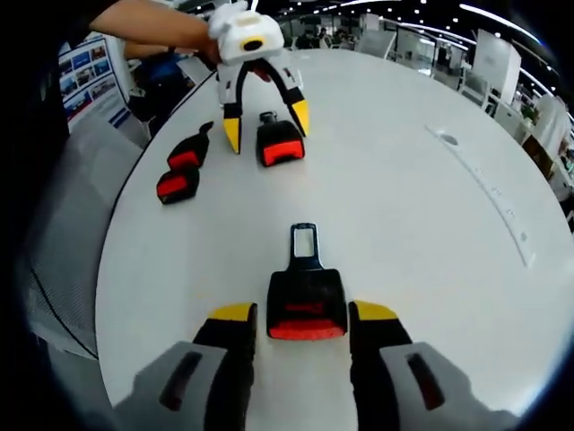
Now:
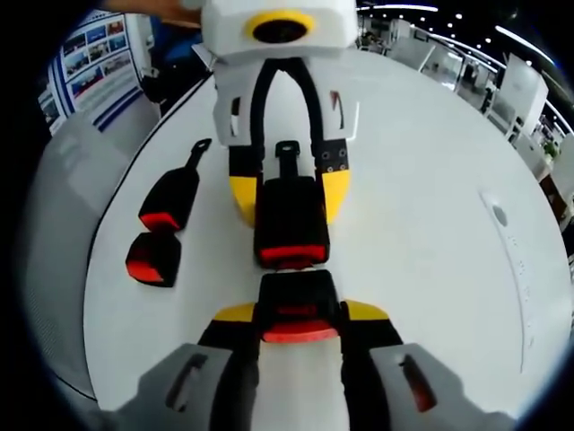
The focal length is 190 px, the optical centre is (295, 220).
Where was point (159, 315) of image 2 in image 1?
[180, 220]
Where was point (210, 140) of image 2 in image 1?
[212, 121]
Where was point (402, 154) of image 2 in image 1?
[352, 109]
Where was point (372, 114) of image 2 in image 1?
[331, 91]
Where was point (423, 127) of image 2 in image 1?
[375, 93]
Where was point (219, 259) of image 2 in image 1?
[228, 174]
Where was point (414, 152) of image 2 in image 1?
[363, 107]
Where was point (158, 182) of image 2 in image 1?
[179, 143]
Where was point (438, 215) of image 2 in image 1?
[382, 135]
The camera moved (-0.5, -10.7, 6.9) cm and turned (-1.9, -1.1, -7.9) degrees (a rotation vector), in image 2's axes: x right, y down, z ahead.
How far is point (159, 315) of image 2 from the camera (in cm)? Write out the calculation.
In image 1: (180, 220)
Lens distortion: too large to triangulate
Estimated depth ≈ 11.9 cm
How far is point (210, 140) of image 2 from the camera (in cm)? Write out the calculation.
In image 1: (212, 121)
Lens distortion: too large to triangulate
Estimated depth ≈ 24.0 cm
